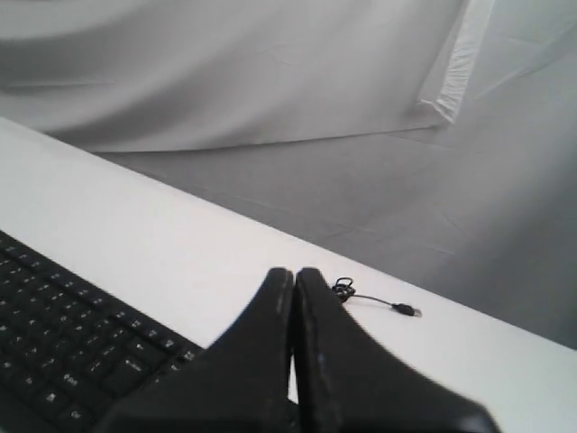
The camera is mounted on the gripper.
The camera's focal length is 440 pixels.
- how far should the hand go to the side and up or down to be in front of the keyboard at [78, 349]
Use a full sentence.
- The gripper is lined up with the keyboard at [78, 349] once it moves 17.3 cm to the left and 17.4 cm down.
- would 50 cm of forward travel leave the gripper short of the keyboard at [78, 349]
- Nope
